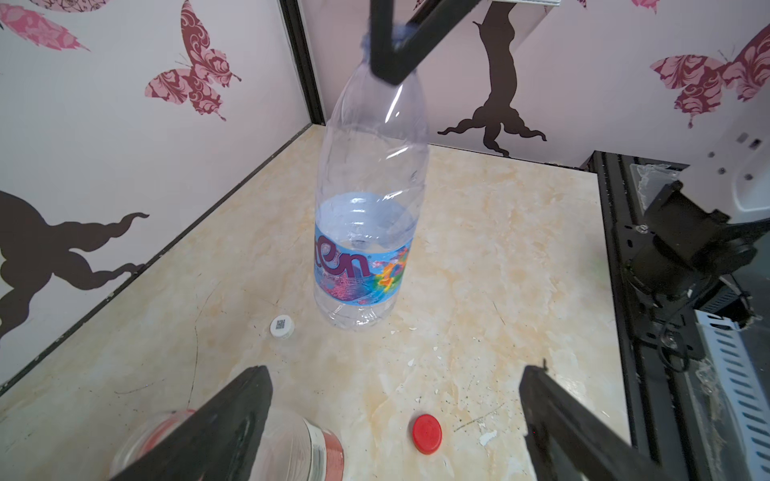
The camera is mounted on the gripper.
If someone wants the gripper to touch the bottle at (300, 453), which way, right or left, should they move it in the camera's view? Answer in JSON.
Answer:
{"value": "left"}
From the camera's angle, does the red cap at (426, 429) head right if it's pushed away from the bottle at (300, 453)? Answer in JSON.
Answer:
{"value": "yes"}
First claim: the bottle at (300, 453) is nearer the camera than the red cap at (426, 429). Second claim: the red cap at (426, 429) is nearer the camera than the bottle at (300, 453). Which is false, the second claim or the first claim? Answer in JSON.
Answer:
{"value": "the second claim"}
